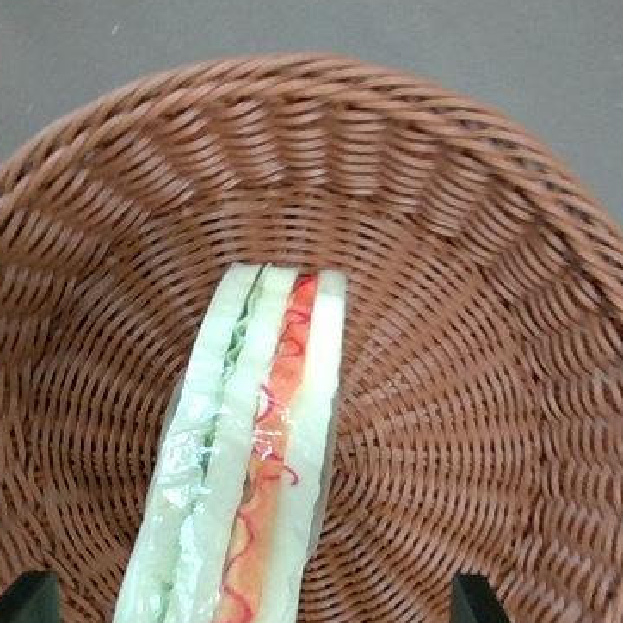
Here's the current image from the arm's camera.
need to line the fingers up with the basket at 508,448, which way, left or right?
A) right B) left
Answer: A)
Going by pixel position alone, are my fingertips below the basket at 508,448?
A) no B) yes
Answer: B)
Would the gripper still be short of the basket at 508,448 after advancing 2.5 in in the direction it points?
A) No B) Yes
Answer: B)
